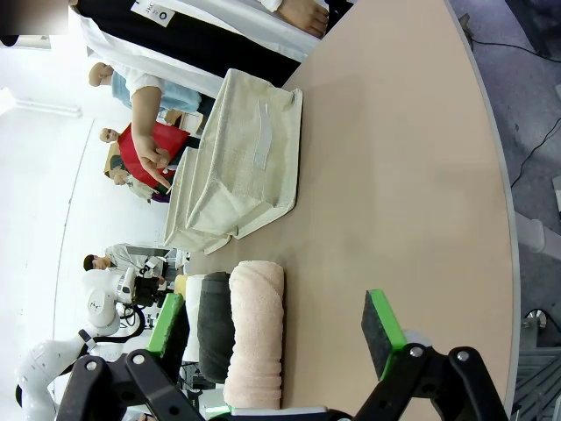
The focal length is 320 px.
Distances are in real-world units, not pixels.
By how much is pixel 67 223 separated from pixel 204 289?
15.680ft

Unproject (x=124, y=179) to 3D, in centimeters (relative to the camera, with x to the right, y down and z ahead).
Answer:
(-210.3, -50.0, 391.9)

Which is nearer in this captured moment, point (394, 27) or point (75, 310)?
point (394, 27)

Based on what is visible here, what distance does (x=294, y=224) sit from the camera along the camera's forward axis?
458 mm

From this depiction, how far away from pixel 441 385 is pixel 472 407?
19mm

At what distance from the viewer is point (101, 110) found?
419.6 cm

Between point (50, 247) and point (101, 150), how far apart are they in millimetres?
1741

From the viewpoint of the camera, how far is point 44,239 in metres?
3.96

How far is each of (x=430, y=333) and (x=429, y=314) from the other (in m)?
0.01

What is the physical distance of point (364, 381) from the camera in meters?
0.27

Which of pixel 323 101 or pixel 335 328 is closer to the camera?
pixel 335 328

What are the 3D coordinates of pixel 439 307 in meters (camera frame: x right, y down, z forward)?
(0.121, 0.069, 0.217)

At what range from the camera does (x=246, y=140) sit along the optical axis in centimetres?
44.9

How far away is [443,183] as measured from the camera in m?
0.24

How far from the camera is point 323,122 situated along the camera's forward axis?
433mm

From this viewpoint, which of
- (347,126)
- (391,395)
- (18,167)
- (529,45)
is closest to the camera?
(391,395)

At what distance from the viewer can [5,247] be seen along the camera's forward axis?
358.3 centimetres
